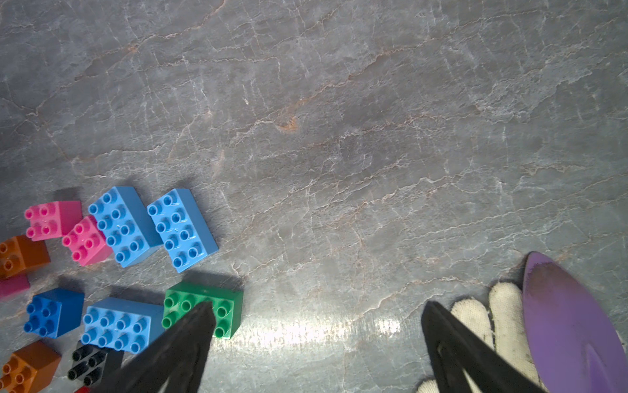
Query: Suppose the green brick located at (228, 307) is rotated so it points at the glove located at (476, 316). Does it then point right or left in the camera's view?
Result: right
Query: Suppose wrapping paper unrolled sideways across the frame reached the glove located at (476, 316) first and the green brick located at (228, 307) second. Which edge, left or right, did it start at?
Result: right
